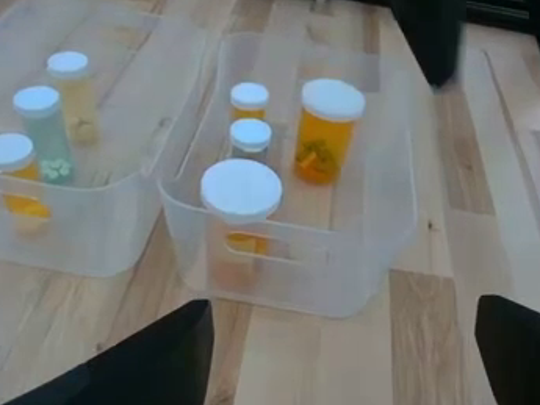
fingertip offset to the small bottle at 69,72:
165 mm to the left, then 40 mm up, then 262 mm forward.
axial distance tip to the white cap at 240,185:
176 mm.
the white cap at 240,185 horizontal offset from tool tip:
42 mm to the left.
